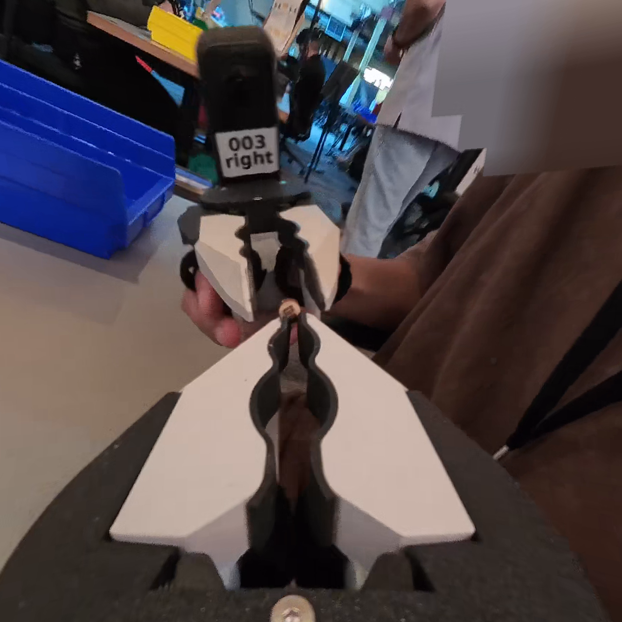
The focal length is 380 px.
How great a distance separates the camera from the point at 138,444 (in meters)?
0.077

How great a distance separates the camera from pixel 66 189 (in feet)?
1.218

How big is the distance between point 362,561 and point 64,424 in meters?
0.245

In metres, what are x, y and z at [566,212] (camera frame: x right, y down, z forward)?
(0.170, -0.062, 0.271)

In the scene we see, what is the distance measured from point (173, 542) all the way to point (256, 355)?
58 millimetres

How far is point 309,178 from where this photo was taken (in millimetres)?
4583

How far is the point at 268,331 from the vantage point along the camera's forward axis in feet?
0.401

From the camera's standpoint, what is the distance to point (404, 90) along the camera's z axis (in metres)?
1.424

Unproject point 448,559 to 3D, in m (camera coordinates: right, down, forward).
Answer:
(0.022, 0.041, 0.057)

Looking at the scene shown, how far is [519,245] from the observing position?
0.282 meters

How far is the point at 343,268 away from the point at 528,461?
0.168 meters

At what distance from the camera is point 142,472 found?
7.0 cm

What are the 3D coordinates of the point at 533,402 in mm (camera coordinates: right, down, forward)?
(139, 59, 235)

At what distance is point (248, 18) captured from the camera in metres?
4.824

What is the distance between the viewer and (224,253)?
6.83 inches
